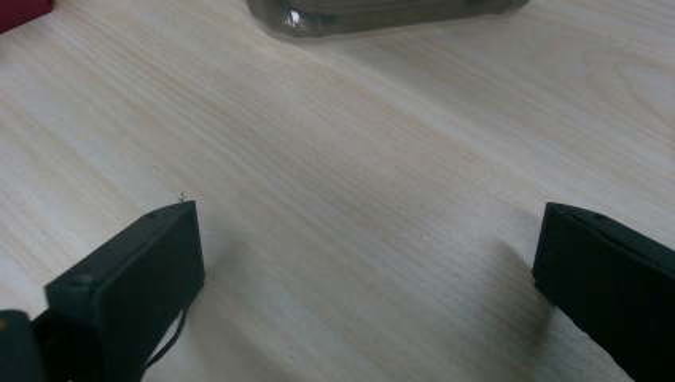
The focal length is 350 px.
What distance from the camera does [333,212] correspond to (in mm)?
106

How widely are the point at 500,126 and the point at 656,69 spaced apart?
7.2cm

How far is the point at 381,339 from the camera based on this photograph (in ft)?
0.30

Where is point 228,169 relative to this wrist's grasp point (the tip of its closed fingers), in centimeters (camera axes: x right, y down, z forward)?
(-4.4, -1.3, 0.1)

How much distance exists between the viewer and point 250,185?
11.0 cm

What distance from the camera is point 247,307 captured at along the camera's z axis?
94 mm

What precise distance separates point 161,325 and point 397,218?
2.65 inches

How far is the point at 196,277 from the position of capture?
81mm

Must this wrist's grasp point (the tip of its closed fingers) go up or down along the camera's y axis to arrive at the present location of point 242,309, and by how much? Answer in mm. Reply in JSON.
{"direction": "down", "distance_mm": 26}

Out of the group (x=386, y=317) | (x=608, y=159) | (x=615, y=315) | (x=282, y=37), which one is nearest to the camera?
(x=615, y=315)

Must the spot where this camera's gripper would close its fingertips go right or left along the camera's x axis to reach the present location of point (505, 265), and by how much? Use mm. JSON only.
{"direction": "right", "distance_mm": 40}

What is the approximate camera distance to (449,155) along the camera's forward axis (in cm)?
11.6

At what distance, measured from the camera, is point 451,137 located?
0.12 metres

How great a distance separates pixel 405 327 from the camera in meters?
0.09

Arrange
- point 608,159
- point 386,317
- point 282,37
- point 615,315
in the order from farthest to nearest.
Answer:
point 282,37
point 608,159
point 386,317
point 615,315

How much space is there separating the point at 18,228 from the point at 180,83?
0.07 metres

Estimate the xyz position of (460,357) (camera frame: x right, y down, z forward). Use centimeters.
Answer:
(3.2, 4.3, 8.8)

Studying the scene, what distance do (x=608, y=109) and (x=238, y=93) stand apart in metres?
0.14

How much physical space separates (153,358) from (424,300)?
0.236 feet

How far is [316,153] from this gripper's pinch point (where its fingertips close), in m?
0.03

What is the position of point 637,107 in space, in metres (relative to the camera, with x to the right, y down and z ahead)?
(0.110, -0.030, 0.125)

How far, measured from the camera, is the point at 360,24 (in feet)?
0.47

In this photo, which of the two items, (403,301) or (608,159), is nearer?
(403,301)

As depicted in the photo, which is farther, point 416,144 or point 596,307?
point 416,144

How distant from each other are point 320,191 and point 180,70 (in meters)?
0.08

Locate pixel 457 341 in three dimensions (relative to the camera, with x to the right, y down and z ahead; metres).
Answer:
(0.032, 0.039, 0.090)

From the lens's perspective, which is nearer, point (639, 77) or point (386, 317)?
point (386, 317)
